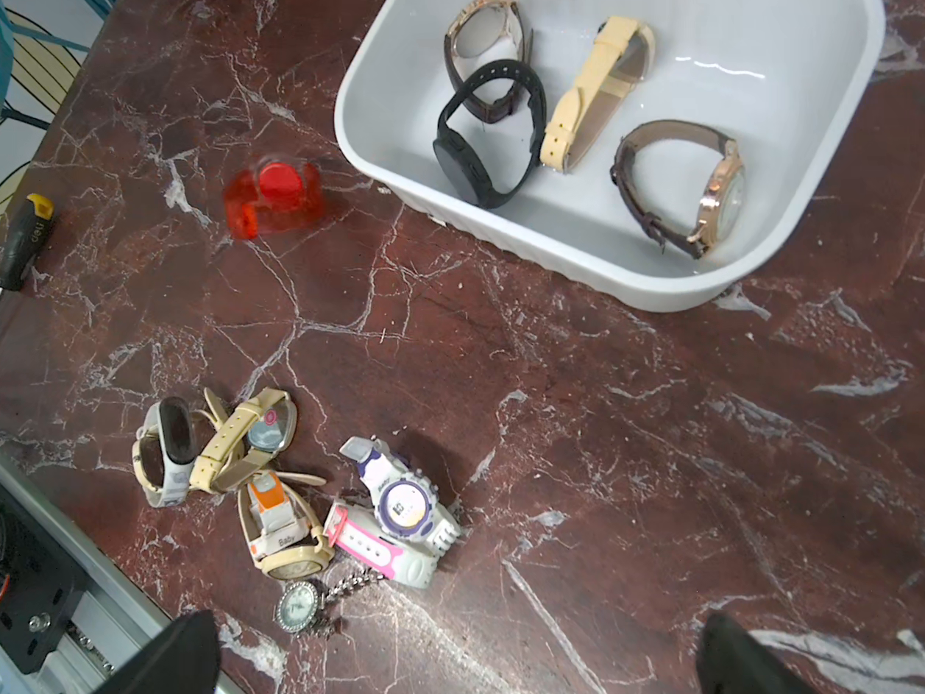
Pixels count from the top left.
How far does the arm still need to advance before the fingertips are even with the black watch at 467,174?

Estimated 9.1 in.

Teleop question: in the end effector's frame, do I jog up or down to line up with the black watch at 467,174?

It's up.

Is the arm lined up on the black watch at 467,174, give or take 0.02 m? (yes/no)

No

